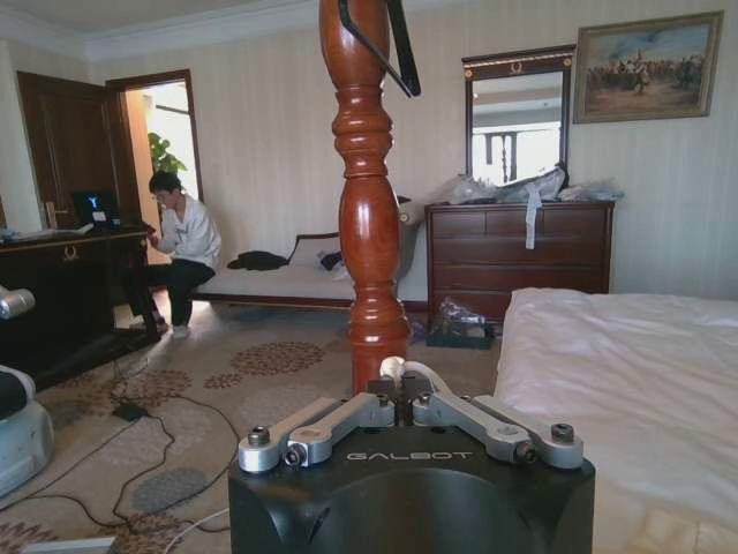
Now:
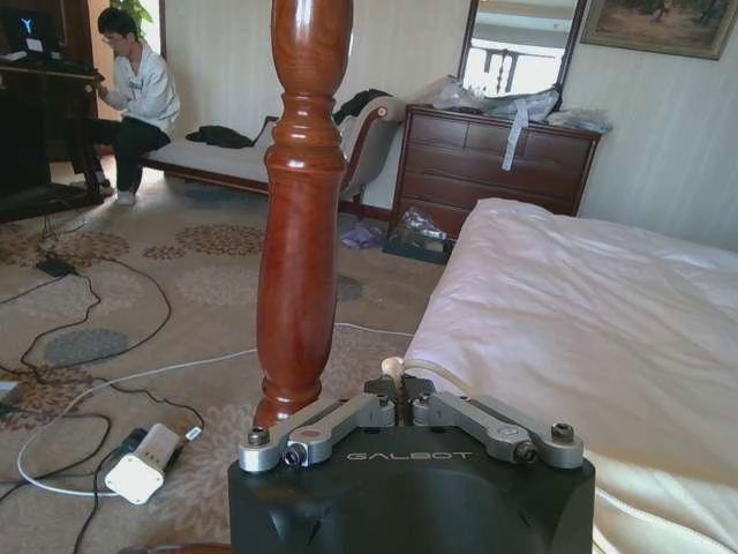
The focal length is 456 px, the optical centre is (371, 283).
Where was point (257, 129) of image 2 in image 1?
[290, 248]
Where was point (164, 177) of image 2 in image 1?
[210, 305]
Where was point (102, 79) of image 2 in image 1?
[153, 231]
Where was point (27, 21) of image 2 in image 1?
[93, 199]
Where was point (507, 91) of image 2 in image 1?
[514, 172]
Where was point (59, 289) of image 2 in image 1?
[135, 433]
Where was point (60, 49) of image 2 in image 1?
[119, 215]
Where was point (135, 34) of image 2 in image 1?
[179, 188]
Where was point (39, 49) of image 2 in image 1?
[103, 218]
